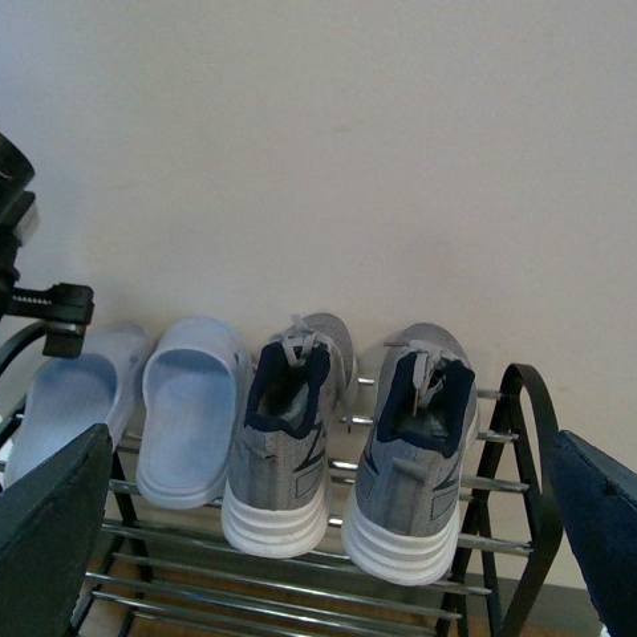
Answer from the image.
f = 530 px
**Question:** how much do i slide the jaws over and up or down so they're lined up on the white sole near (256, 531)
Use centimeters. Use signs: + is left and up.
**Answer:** [3.2, -25.6]

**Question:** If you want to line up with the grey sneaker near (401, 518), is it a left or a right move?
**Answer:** right

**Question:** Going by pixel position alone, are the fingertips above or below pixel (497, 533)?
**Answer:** above

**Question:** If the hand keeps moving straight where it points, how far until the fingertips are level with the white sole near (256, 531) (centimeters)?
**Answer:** 18.3

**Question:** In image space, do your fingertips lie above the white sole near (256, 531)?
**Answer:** yes

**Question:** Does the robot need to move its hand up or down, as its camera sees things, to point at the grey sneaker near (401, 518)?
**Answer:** down

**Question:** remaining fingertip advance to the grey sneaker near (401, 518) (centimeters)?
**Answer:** 16.9

